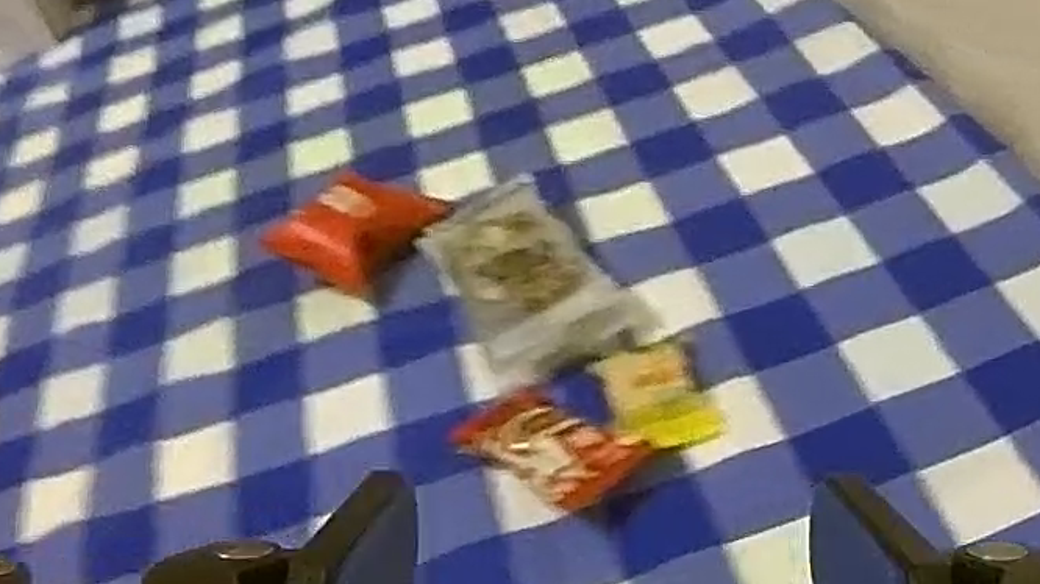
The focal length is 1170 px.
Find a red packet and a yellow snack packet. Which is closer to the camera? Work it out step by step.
Red packet: at (358, 227), depth: about 41.2 cm
Yellow snack packet: at (653, 395), depth: about 33.3 cm
Depths: 33.3 < 41.2
Closer: yellow snack packet
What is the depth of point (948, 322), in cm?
34.3
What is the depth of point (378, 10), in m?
0.606
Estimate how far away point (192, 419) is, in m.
0.381
